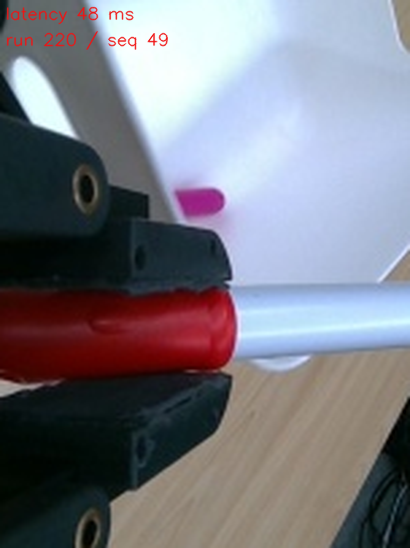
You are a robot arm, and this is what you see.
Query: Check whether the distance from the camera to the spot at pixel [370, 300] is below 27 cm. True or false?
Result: true
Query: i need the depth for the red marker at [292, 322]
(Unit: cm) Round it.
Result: It's about 11 cm away.
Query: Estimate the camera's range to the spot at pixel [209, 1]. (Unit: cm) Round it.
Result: Maybe 36 cm.
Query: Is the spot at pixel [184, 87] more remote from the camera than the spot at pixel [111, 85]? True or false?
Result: true
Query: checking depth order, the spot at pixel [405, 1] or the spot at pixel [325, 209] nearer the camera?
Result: The spot at pixel [325, 209] is closest.
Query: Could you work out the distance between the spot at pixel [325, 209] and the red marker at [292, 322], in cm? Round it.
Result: Estimated: 22 cm.
